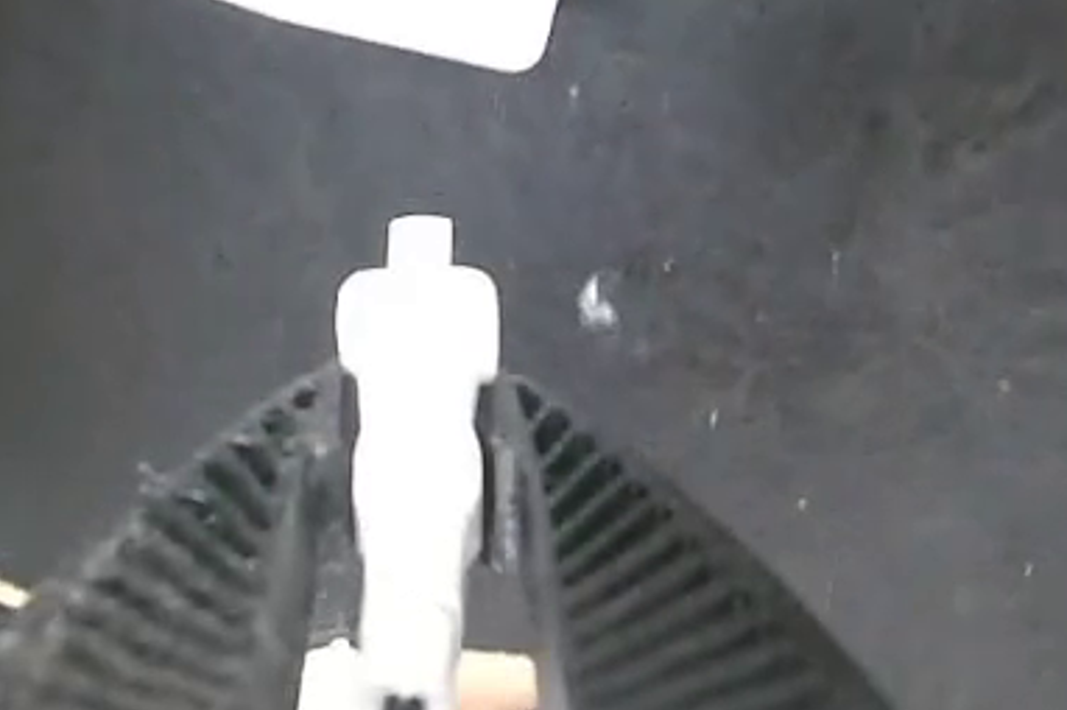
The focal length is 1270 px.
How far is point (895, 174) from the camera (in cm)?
18.3
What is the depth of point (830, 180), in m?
0.185
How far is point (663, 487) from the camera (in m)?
0.112
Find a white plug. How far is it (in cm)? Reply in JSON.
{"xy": [414, 317], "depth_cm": 13.1}
